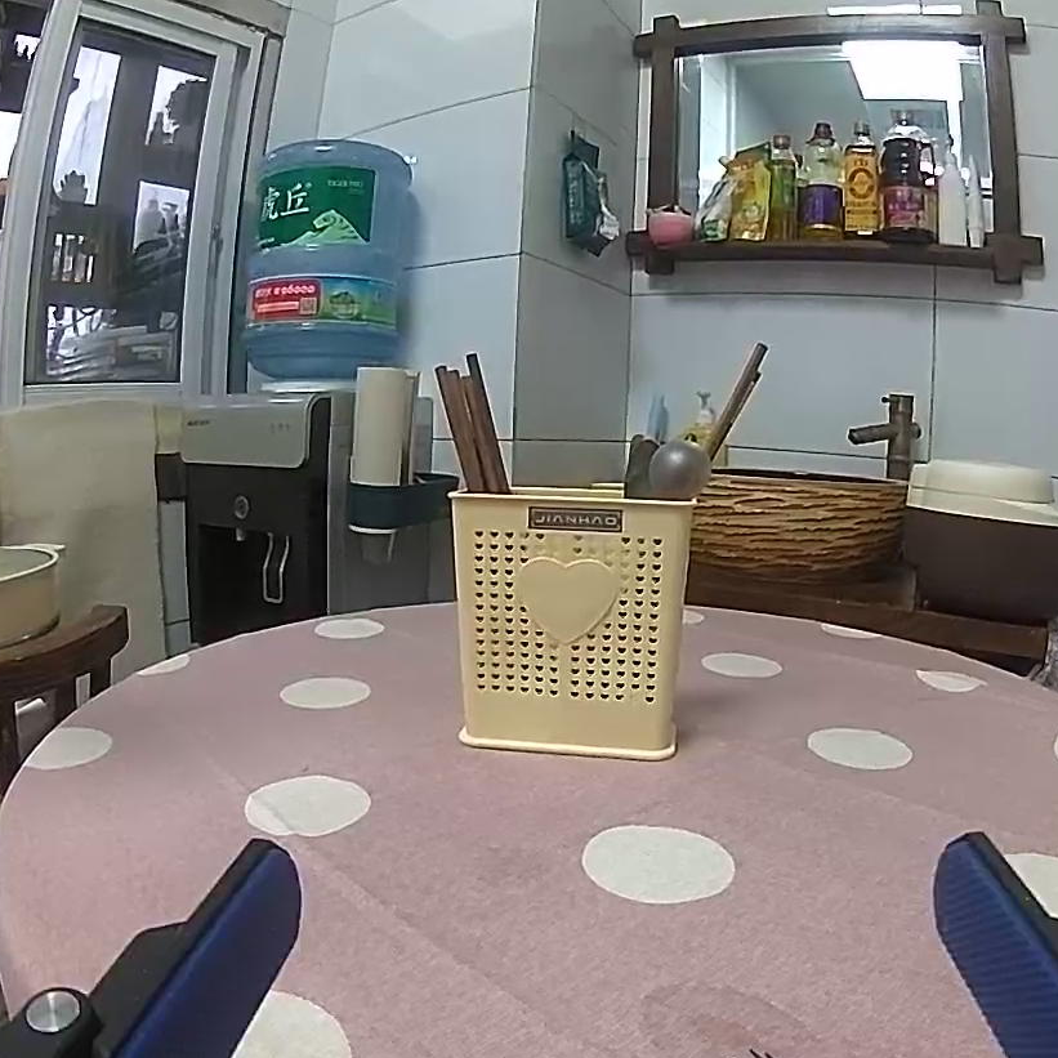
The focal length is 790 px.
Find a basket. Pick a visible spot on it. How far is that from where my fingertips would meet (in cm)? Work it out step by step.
Where the fingertips would meet: at (621, 835), depth ≈ 12.9 cm
Basket: at (565, 577), depth ≈ 45.6 cm
Ahead = object depth - fingertip depth = 45.6 - 12.9 = 32.7 cm
Right of the fingertips ≈ -3.0 cm
Down from the fingertips ≈ -5.9 cm
Distance = sqrt(ahead^2 + right^2 + down^2) = sqrt(32.7^2 + (-3.0)^2 + (-5.9)^2) = 33.4 cm
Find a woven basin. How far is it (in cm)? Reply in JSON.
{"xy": [780, 525], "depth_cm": 103.7}
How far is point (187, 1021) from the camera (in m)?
0.071
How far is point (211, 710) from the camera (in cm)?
51.5
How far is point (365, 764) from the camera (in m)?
0.450
